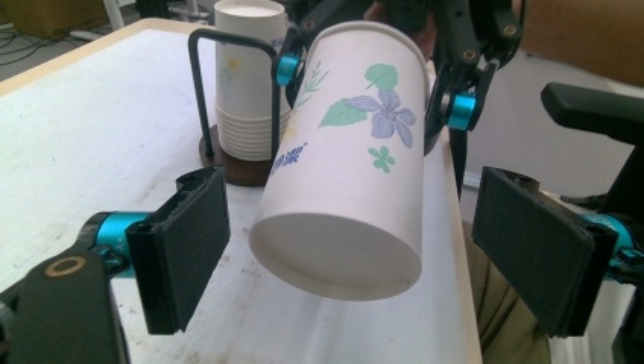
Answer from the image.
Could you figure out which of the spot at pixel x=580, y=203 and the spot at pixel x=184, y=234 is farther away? the spot at pixel x=580, y=203
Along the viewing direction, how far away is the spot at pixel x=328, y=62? 5.4 in
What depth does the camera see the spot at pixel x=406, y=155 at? 4.3 in
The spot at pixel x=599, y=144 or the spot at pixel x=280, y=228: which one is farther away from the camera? the spot at pixel x=599, y=144
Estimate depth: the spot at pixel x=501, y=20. 6.1 in
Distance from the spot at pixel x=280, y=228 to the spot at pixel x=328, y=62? 3.3 in
